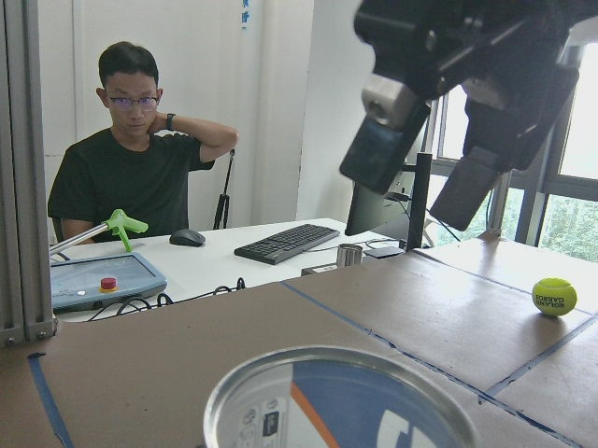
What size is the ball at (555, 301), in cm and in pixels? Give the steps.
Actual size ≈ 6.2 cm
Opposite edges: (555, 278), (555, 315)
Size in the image = 315 - 278 = 37 px
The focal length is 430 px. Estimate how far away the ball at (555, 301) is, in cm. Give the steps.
Distance from the camera = focal length · actual size / size in the image = 430 · 6.2 / 37 = 72.1 cm
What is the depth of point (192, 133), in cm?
134.2
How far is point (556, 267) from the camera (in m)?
1.042
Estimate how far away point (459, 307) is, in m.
0.754
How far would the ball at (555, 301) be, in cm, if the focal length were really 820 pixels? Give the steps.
Distance from the camera = focal length · actual size / size in the image = 820 · 6.2 / 37 = 137.4 cm
